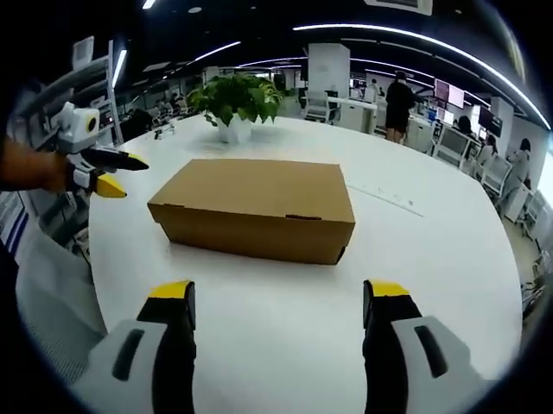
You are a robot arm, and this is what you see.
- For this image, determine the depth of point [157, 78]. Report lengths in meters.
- Maybe 4.413 m.
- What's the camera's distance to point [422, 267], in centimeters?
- Approximately 22.2 cm.
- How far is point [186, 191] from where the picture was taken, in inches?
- 10.0 in.
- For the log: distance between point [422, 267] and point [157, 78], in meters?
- That's roughly 7.851 m.
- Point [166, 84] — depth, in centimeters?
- It's 471.1 cm away.
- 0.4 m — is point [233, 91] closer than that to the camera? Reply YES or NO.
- NO
